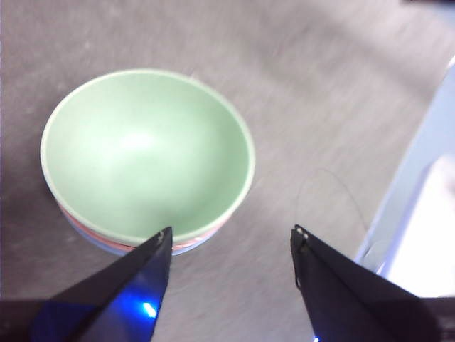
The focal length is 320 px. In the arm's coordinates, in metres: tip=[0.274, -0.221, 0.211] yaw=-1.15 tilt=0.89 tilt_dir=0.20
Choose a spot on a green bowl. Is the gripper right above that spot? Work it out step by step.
Green bowl: pixel (147, 152)
Going straight down, the gripper lands at: (178, 300)
Offset right in the picture ≈ -0.046 m
Offset up in the picture ≈ 0.135 m
Picture right, in the arm's axes = (cos(yaw), sin(yaw)) = (cos(-1.15), sin(-1.15)) = (0.408, -0.913)
Picture up, in the arm's axes = (-sin(yaw), cos(yaw)) = (0.913, 0.408)
Move = offset right × picture right + offset up × picture up = -0.046 × (0.408, -0.913) + 0.135 × (0.913, 0.408) = (0.104, 0.097) m
New position = tip + move = (0.274, -0.221) + (0.104, 0.097) = (0.378, -0.124) m
Distance to move = √(0.104² + 0.097²) = 0.142 m
Lined up (within 0.02 m)? 0.142 ≥ 0.02, so no
